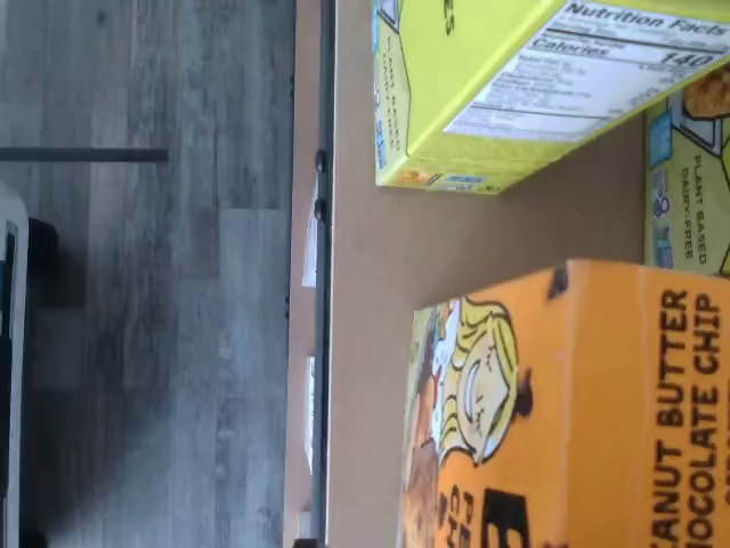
### Please report the distance between the lens and the spot at x=353, y=411. (in centimetres) Number only.
25.2

### which is deeper the spot at x=127, y=510 or the spot at x=663, y=111
spot at x=127, y=510

### Where along the depth axis is the spot at x=630, y=413, counting from the camera in centimetres? Number only.
11.3

### From the camera's point of view, is the spot at x=376, y=90 more than 10 cm away? Yes or no?
Yes.

